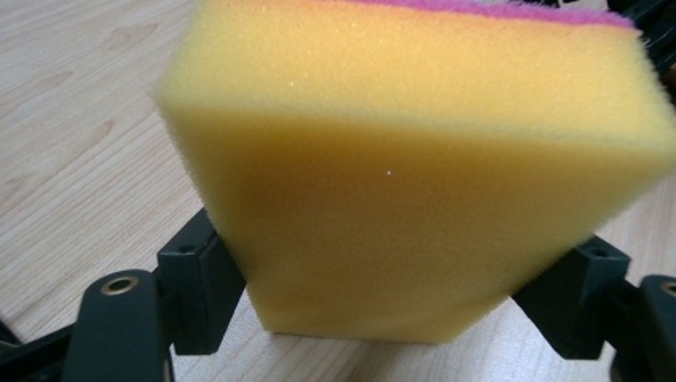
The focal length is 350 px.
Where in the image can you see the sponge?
[415, 167]

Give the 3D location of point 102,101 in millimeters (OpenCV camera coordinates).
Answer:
(-138, -53, 201)

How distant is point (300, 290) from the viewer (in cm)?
8.2

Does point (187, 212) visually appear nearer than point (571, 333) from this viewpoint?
No

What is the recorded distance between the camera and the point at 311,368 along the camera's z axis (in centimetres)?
12.7

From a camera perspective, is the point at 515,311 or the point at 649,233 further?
the point at 649,233

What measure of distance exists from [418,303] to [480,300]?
15mm

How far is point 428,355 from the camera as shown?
131 mm

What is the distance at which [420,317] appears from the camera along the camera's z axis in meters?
0.09

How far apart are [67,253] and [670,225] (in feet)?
0.92

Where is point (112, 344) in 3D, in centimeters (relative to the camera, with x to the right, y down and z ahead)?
(-3.3, 2.2, 5.0)

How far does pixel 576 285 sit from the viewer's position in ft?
0.22

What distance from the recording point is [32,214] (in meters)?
0.16

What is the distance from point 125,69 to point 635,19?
0.28 meters

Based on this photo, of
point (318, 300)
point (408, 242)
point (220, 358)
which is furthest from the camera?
point (220, 358)

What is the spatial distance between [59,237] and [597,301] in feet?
0.63

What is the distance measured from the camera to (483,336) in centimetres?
13.6

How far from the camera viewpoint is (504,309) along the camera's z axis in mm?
142
